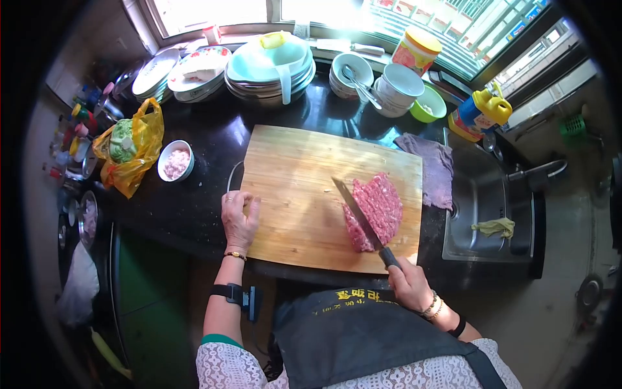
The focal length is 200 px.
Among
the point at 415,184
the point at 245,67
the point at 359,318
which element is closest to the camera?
the point at 359,318

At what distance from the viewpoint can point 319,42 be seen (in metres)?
0.42

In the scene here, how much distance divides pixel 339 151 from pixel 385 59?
342 mm

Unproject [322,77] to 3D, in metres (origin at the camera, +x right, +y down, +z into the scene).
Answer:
(0.002, -0.374, 0.503)

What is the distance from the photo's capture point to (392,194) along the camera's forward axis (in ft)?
1.47

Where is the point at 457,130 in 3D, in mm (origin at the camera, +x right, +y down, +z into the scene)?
(465, -249, 528)

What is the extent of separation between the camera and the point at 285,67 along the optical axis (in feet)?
1.07

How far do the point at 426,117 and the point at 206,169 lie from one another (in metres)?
0.61

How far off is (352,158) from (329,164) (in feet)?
0.19

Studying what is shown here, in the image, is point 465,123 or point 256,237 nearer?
point 256,237

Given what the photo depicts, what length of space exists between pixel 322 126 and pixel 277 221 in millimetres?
449

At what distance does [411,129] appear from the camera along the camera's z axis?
1.754ft

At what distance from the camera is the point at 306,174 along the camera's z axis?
0.44 metres

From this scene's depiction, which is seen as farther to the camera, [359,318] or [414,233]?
[414,233]

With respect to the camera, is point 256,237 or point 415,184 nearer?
point 256,237

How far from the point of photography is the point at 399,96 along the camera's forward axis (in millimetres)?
397

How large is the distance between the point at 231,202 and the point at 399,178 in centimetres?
38.6

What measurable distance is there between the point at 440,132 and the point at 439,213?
26.8 cm

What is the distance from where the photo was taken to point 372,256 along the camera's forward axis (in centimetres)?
42.6

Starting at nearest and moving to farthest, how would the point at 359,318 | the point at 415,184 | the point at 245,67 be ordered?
the point at 359,318 < the point at 245,67 < the point at 415,184

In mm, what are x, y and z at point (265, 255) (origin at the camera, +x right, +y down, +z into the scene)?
(-120, 111, 402)

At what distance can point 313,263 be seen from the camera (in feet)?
1.34

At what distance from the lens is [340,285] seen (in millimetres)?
420
